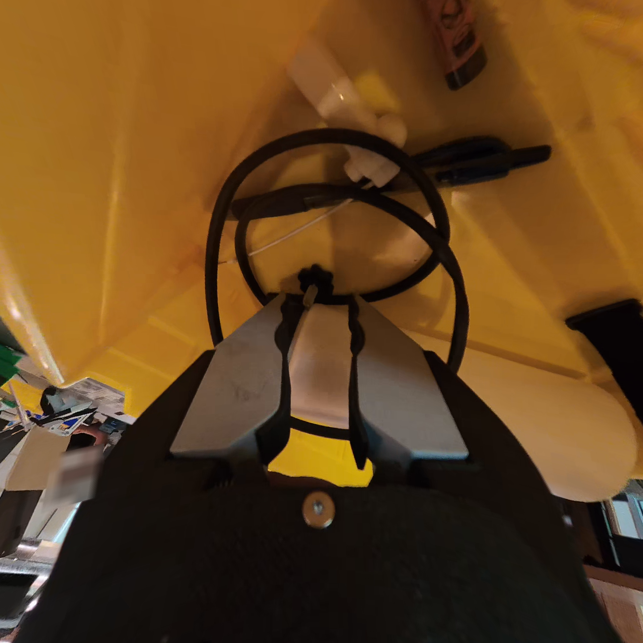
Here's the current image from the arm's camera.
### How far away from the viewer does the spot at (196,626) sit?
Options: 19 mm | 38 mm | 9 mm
38 mm

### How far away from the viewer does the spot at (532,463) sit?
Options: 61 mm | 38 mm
61 mm

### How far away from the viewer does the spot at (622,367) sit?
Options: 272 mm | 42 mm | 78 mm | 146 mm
146 mm

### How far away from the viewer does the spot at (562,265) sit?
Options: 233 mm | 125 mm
125 mm

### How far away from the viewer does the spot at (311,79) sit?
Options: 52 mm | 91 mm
91 mm

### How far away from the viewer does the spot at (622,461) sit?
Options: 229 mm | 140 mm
140 mm

